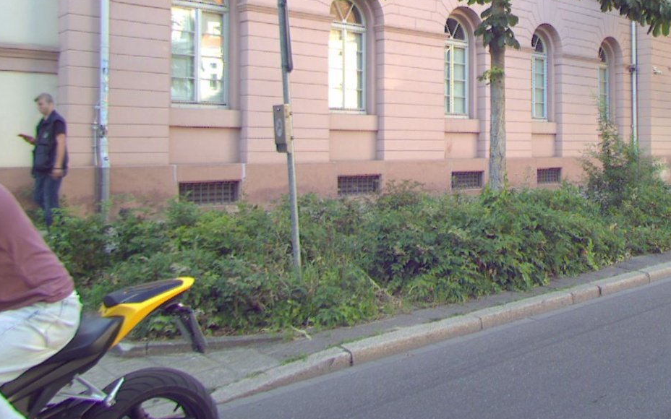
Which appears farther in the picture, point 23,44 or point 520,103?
point 520,103

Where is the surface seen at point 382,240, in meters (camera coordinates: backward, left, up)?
(-7.21, -0.47, -0.29)

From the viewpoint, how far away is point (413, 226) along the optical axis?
23.5ft

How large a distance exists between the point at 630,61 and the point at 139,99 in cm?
1436

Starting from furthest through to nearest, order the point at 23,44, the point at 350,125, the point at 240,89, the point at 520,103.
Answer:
1. the point at 520,103
2. the point at 350,125
3. the point at 240,89
4. the point at 23,44

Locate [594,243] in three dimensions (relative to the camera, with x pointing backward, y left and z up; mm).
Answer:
(-8025, -2981, -404)

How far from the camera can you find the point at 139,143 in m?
11.6

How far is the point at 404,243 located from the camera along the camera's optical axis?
7.19 m

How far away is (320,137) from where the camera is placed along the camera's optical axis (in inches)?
532

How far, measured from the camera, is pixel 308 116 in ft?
43.6

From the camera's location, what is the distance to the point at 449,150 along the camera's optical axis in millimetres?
15892

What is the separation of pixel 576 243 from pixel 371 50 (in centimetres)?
749

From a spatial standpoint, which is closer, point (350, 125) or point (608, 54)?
point (350, 125)

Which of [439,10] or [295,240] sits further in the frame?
[439,10]

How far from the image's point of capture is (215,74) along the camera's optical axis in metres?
12.8

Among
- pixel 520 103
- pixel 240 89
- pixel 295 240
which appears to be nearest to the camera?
pixel 295 240

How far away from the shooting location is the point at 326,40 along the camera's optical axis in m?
13.4

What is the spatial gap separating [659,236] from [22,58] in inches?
364

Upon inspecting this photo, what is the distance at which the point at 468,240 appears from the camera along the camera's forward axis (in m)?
7.07

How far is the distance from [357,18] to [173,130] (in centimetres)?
482

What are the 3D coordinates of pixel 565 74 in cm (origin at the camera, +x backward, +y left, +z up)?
(-1794, -601, 338)

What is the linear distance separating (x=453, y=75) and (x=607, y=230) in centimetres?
745

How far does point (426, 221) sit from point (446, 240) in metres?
0.41
